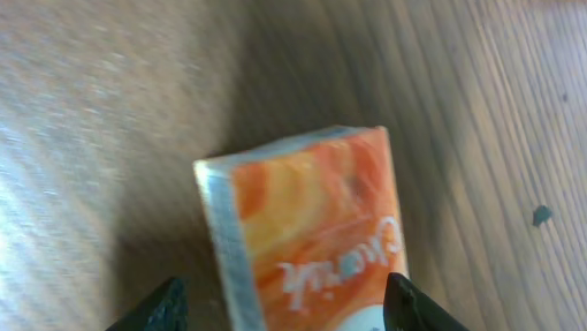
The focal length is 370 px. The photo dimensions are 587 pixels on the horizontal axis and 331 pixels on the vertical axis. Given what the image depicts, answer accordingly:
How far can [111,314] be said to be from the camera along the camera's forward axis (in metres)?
0.10

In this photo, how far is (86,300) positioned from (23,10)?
7.4cm

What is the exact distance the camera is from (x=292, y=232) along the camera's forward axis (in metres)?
0.09

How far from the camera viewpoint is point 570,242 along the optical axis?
212 mm

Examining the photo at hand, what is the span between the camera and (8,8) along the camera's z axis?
85 mm

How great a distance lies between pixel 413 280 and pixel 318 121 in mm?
79

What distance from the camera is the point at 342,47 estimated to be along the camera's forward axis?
0.429ft

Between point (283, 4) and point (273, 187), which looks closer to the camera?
point (273, 187)

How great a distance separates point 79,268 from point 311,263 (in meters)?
0.06

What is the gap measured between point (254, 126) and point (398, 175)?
0.208 ft

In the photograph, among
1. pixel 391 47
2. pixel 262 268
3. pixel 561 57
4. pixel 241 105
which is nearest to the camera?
pixel 262 268

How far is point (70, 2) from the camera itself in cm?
9.1

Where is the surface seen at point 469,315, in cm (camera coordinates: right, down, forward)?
(8.1, 6.9, 17.3)

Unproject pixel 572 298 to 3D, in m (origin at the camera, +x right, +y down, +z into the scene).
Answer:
(0.160, 0.076, 0.217)

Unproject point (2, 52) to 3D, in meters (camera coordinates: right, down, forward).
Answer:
(-0.068, -0.027, 0.085)

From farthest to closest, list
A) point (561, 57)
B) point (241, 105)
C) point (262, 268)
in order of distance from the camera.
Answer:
point (561, 57)
point (241, 105)
point (262, 268)

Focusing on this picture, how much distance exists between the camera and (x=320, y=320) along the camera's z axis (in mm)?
97

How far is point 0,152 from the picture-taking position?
86 millimetres

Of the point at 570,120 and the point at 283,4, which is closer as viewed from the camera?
the point at 283,4

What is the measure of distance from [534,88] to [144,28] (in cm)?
18.2

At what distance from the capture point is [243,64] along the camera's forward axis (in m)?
0.11

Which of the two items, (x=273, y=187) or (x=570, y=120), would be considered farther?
(x=570, y=120)

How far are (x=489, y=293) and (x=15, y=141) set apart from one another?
197 mm
